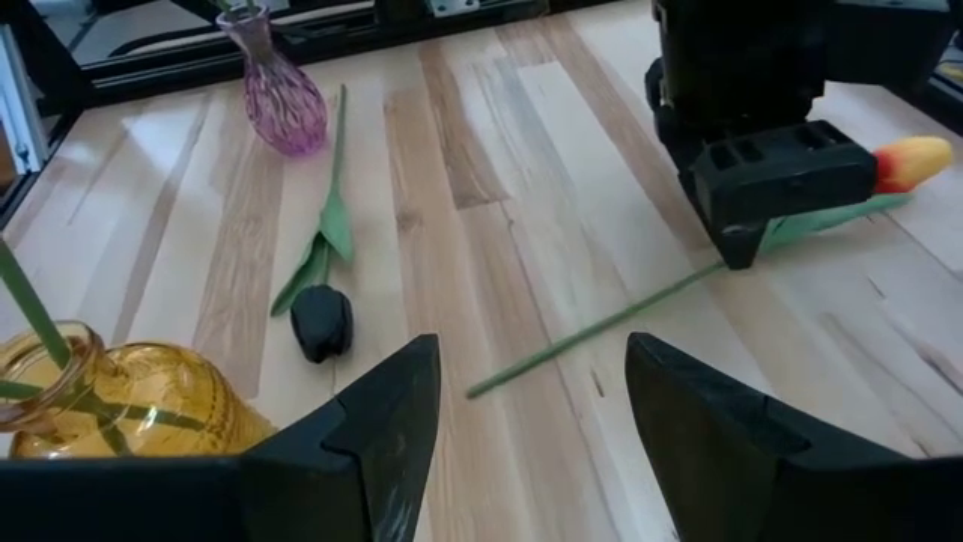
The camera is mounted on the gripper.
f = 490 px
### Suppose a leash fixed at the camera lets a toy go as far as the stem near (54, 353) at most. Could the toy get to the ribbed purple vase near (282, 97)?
no

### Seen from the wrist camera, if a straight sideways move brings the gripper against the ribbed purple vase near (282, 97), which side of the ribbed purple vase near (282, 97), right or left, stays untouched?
left

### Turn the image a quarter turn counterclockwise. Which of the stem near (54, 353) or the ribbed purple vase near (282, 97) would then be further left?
the ribbed purple vase

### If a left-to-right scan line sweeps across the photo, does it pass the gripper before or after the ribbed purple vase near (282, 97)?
after

